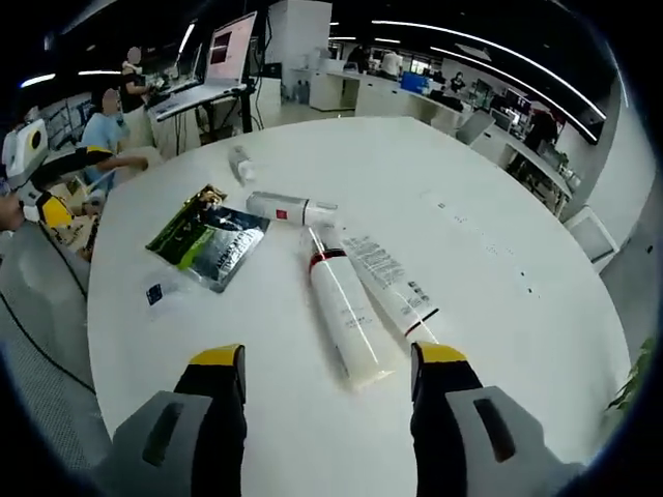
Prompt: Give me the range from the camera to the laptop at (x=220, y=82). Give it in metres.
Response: 0.499

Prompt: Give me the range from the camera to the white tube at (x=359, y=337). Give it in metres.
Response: 0.162

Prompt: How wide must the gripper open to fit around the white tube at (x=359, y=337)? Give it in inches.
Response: 1.6

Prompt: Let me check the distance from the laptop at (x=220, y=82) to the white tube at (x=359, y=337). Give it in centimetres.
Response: 79.9

